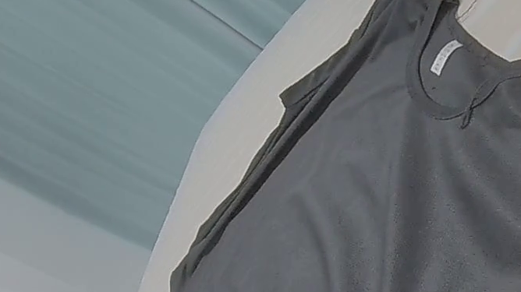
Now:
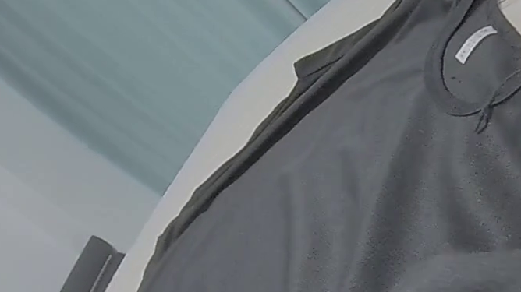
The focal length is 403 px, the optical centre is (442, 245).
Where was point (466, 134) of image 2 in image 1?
[455, 131]
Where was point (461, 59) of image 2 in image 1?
[436, 71]
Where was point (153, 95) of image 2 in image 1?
[123, 149]
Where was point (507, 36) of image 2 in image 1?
[471, 48]
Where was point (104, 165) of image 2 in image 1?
[85, 227]
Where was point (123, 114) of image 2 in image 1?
[96, 173]
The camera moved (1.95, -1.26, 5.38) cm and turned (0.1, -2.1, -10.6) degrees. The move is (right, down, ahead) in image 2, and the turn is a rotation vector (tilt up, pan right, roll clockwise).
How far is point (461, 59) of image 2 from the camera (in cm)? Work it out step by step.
In image 1: (436, 71)
Lens distortion: too large to triangulate
Depth: about 24.3 cm
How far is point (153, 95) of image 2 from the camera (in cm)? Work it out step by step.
In image 1: (123, 149)
Lens distortion: too large to triangulate
Depth: about 174.0 cm
